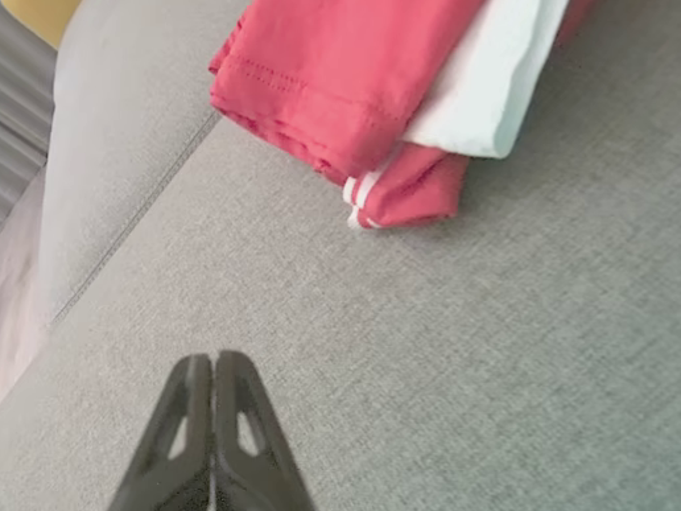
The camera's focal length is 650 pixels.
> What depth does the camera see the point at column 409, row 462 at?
Around 17.2 centimetres.
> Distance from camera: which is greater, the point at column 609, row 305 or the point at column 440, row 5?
The point at column 440, row 5.
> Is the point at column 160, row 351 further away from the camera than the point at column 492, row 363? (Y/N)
Y.
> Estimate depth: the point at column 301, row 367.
Around 21.5 centimetres.
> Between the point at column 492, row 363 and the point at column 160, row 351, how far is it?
Around 16.2 centimetres.
